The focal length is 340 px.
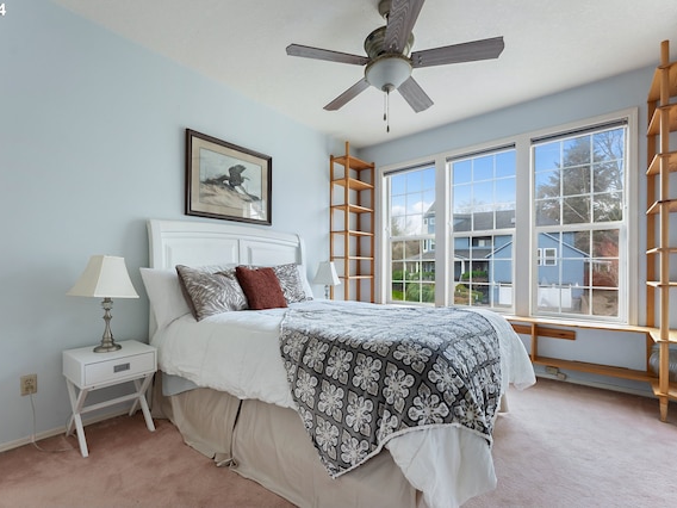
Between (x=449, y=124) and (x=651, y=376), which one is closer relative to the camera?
(x=651, y=376)

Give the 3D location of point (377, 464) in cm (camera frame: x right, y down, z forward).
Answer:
(15, 81, 133)

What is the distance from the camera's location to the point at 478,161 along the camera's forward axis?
3.96m

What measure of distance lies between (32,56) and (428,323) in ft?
9.35

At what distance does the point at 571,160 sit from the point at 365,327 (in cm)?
302

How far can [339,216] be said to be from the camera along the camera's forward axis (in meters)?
4.67

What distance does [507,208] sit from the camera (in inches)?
147

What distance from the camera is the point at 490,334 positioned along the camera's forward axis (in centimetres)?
194

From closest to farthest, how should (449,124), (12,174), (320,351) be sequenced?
(320,351)
(12,174)
(449,124)

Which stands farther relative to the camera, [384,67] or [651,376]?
[651,376]

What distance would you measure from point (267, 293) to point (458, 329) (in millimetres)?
1471

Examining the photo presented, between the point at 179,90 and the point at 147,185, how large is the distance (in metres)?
0.86

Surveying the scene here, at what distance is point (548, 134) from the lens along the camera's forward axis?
343cm

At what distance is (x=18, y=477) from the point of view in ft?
5.58

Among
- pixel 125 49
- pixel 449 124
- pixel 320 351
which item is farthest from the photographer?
pixel 449 124

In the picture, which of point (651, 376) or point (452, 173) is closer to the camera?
point (651, 376)

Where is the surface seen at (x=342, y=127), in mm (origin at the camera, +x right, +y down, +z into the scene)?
(48, -1538, 4150)

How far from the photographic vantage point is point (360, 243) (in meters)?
4.90

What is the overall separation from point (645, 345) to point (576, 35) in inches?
99.5

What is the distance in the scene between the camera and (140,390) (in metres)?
2.22

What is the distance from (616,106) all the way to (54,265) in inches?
180

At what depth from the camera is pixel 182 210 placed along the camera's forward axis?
113 inches

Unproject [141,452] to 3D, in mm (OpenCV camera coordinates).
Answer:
(-1133, 1139, 1944)
